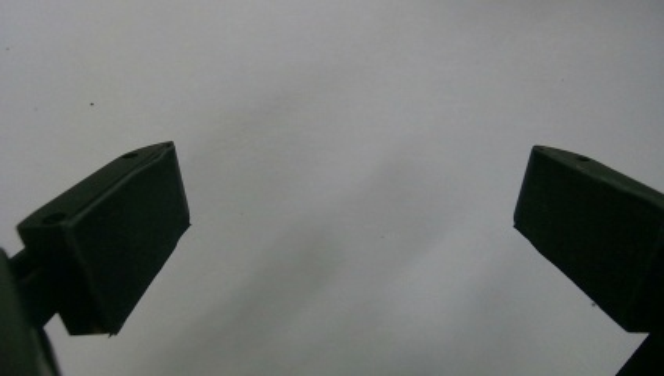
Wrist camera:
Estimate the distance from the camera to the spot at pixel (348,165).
approx. 17.2 centimeters
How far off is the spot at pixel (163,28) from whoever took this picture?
approx. 20.3 centimeters
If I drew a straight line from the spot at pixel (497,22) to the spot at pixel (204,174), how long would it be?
approx. 19.9 centimeters
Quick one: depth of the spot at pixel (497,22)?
approx. 21.3 centimeters
